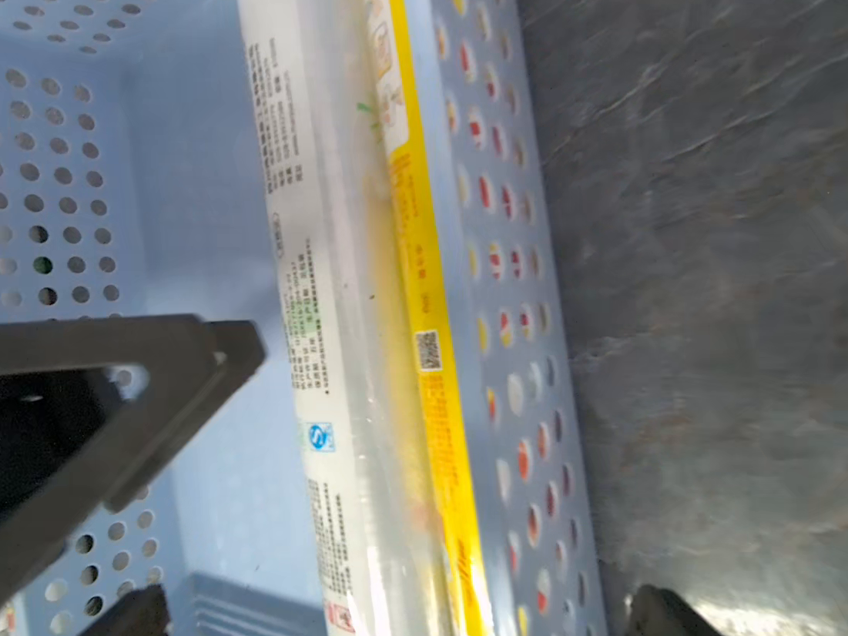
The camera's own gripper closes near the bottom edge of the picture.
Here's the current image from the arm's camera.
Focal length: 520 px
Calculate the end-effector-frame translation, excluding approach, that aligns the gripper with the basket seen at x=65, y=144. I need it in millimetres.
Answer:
175 to the left and 48 up
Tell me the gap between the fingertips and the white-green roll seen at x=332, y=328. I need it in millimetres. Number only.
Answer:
84
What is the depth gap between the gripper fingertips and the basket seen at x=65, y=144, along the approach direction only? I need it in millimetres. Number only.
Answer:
222
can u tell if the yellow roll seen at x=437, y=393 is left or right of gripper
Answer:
right
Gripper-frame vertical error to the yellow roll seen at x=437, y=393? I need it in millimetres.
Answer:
8 up
